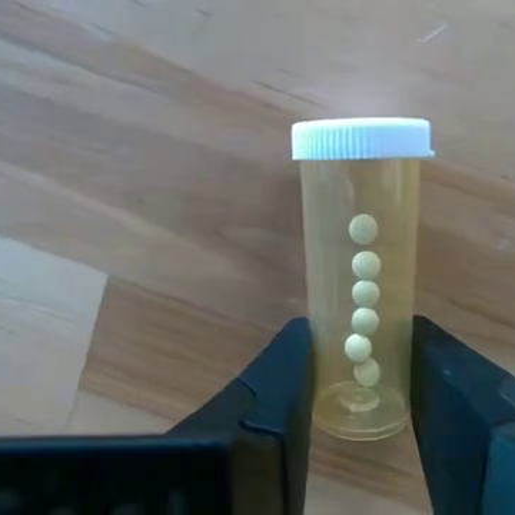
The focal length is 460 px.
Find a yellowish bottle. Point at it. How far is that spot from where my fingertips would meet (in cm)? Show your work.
Where the fingertips would meet: at (360, 336), depth ~ 10.9 cm
Yellowish bottle: at (358, 155), depth ~ 8.2 cm
Forward = object depth - fingertip depth = 8.2 - 10.9 = -2.7 cm
Right of the fingertips ~ -0.3 cm
Down from the fingertips ~ -3.7 cm
Straight-line distance = sqrt(forward**2 + right**2 + down**2) = sqrt((-2.7)**2 + (-0.3)**2 + (-3.7)**2) = 4.6 cm
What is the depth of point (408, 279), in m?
0.09
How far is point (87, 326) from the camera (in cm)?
11.3
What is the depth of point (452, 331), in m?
0.11
